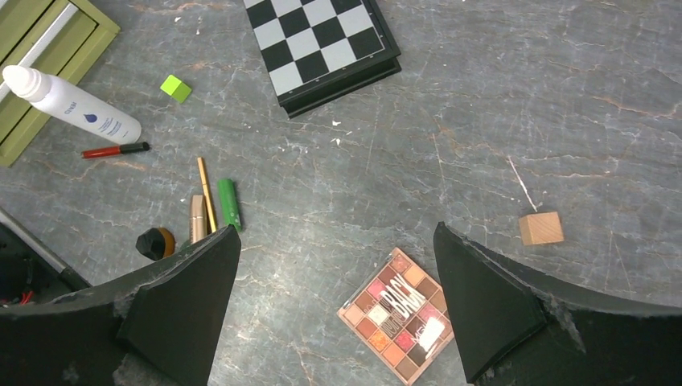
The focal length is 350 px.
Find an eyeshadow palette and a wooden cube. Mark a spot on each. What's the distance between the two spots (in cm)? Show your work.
Eyeshadow palette: pixel (397, 314), depth ~ 37.5 cm
Wooden cube: pixel (541, 227), depth ~ 34.8 cm
Difference across the image ~ 17.0 cm
Depth difference = 37.5 - 34.8 = 2.7 cm
Straight-line distance = sqrt(difference across the image**2 + depth difference**2) = sqrt(17.0**2 + 2.7**2) = 17.2 cm
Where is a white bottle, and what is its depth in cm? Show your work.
Location: (73, 105)
Opposite edges: (63, 121), (79, 87)
Apparent size = sqrt((79 - 63)**2 + (121 - 87)**2) = 38 px
Actual size ~ 4.3 cm
Depth = focal length * actual size / apparent size = 350 * 4.3 / 38 = 39.6 cm
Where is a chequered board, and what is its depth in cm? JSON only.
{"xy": [322, 36], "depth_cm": 43.2}
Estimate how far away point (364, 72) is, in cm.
42.5
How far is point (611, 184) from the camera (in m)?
0.371
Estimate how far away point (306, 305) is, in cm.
40.3
